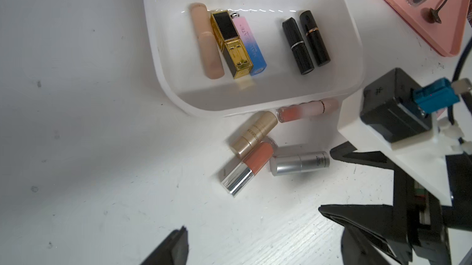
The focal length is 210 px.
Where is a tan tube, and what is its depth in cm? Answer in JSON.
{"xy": [208, 46], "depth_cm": 24.9}
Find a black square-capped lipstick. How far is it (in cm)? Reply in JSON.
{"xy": [290, 25], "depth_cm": 29.9}
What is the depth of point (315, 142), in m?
0.29
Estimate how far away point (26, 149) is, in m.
0.19
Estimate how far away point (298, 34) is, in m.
0.30
